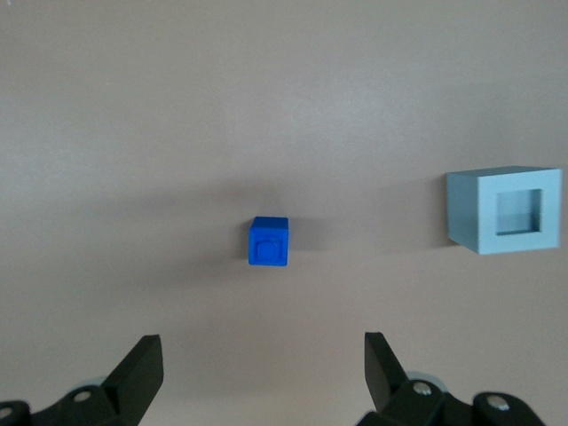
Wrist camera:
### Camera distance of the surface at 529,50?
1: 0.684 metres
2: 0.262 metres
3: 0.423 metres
3

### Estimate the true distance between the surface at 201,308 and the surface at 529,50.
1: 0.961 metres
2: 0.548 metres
2

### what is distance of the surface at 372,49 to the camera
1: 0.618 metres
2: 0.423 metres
2

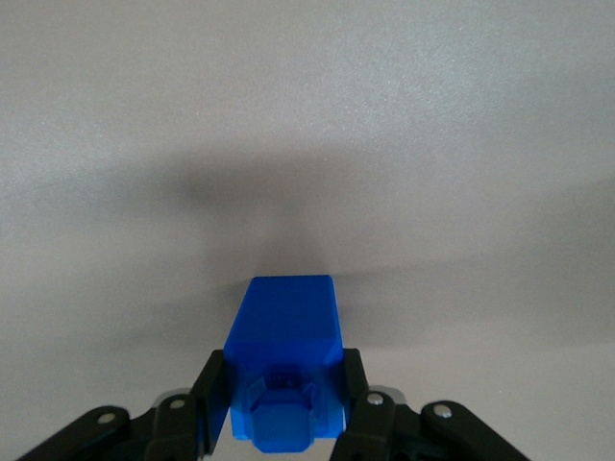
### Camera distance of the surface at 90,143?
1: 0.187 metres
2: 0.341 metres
1

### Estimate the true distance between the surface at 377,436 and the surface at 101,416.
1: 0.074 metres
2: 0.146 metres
1

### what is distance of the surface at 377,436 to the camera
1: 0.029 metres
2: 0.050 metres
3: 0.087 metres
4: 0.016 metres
3

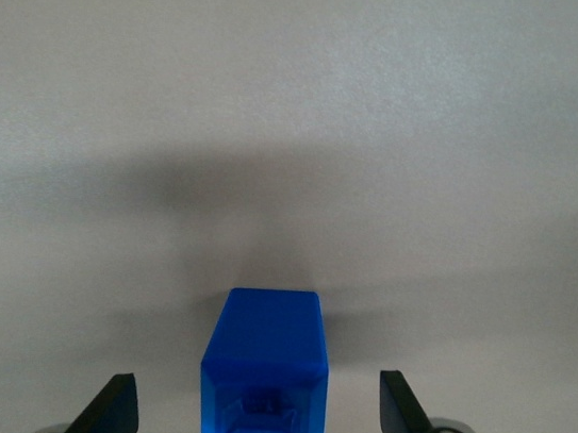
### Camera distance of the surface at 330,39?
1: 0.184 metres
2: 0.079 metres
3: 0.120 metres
1

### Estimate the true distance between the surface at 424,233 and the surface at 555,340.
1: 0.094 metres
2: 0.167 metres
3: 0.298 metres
1

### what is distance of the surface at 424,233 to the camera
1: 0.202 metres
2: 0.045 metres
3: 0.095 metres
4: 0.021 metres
1

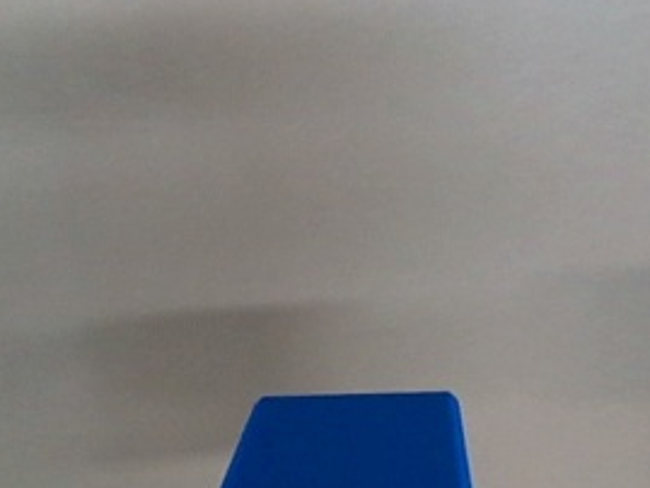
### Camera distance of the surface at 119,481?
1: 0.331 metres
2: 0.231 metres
1

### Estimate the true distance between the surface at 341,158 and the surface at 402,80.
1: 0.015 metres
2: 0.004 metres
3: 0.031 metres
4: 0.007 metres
3

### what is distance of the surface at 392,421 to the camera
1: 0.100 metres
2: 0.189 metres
2

